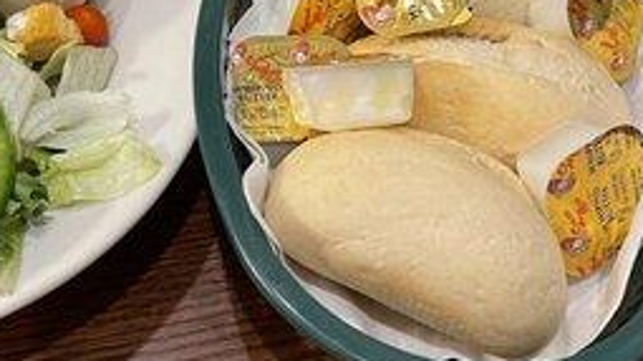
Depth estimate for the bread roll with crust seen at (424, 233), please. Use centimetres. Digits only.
51.5
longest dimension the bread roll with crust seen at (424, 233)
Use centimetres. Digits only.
9.2
